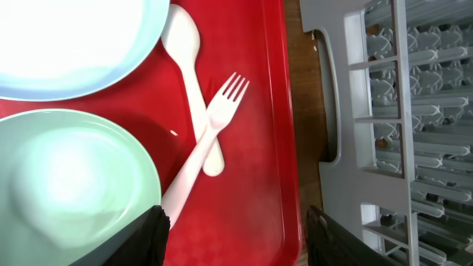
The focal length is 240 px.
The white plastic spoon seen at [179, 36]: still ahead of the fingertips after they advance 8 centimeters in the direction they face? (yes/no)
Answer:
yes
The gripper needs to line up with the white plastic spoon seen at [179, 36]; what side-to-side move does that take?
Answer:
4.9 centimeters left
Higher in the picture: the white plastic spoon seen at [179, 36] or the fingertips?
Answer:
the white plastic spoon seen at [179, 36]
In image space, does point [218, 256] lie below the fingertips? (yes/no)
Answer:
yes
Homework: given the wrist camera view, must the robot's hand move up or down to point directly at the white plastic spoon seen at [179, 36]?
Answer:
up
